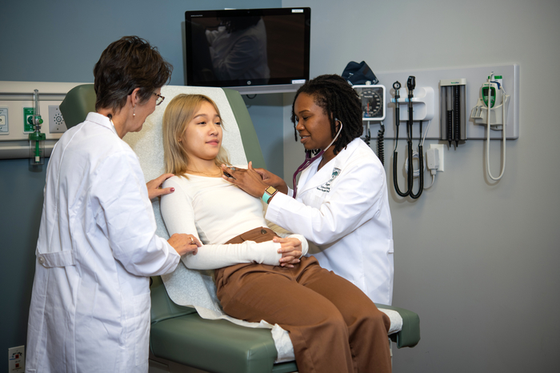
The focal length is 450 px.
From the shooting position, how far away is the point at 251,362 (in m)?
1.04

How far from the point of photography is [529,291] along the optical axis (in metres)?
1.92

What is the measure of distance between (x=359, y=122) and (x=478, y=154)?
682 mm

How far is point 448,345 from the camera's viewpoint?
2145 millimetres

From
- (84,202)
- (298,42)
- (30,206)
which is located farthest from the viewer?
(298,42)

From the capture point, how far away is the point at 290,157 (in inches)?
110

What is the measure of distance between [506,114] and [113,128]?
1.59 metres

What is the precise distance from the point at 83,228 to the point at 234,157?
0.85m

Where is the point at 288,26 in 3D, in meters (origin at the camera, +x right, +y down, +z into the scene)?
(0.04, -0.81, 2.25)

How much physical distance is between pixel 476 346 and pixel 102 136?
1876mm

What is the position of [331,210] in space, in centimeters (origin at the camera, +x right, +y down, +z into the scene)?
(17, 8, 148)

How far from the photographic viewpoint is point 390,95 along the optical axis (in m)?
2.21

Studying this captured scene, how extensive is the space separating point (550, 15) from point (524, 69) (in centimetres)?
22

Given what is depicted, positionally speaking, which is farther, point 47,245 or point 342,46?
point 342,46

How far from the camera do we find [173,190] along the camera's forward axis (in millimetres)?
1464

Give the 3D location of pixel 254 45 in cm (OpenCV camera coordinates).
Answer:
(-13, -71, 226)

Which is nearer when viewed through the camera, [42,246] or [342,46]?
[42,246]

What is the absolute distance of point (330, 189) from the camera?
159 cm

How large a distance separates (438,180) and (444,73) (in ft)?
1.63

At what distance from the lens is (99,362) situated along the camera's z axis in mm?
1048

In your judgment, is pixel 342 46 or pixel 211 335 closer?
pixel 211 335

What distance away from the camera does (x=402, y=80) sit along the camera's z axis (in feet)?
7.16

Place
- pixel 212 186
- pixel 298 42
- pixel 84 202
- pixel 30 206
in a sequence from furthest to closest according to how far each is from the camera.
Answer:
1. pixel 298 42
2. pixel 30 206
3. pixel 212 186
4. pixel 84 202
